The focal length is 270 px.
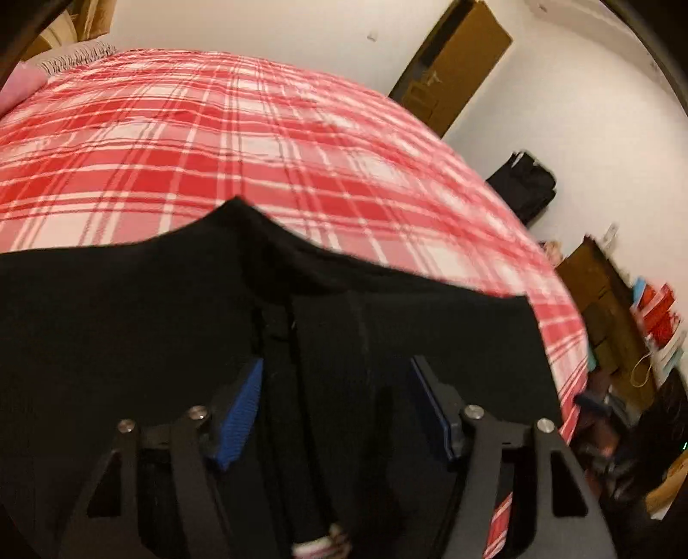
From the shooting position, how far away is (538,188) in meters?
1.511

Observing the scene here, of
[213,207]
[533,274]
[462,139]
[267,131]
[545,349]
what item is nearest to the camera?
[213,207]

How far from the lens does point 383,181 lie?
1.031 feet

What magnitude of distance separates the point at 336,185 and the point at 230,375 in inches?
8.81

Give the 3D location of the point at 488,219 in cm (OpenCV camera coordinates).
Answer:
(31.3, -15.1, 46.1)

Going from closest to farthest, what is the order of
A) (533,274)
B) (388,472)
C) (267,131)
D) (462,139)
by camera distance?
1. (388,472)
2. (267,131)
3. (533,274)
4. (462,139)

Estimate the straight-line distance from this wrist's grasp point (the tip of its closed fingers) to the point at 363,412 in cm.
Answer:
3.0

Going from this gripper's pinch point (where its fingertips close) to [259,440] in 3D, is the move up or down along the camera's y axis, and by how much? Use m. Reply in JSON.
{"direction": "down", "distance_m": 0.026}

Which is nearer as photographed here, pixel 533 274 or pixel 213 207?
pixel 213 207

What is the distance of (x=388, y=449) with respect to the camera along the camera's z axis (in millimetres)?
107

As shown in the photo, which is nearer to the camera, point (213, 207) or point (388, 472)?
point (388, 472)

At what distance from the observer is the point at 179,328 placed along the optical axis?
0.329ft

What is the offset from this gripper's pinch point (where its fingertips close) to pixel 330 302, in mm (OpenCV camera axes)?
(-3, -30, 9)

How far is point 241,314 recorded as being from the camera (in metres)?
0.119

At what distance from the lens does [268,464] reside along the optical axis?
8.8 centimetres

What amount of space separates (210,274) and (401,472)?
13.3 cm

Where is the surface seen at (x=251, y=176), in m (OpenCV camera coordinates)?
(-0.077, -0.105, 0.213)

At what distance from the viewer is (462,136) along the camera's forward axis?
222.9 centimetres

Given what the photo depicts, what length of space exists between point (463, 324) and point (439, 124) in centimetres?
277.9

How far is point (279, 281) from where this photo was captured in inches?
5.27

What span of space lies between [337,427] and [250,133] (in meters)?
0.320

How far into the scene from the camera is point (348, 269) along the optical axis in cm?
17.3

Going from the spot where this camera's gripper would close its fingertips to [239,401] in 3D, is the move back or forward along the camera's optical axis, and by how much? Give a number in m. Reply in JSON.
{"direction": "back", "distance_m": 0.051}

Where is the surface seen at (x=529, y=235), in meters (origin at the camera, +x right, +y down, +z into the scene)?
(0.587, -0.174, 0.629)

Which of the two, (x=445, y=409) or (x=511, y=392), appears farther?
(x=511, y=392)

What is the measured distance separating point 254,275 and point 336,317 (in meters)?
0.047

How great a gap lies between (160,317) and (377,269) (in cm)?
14.4
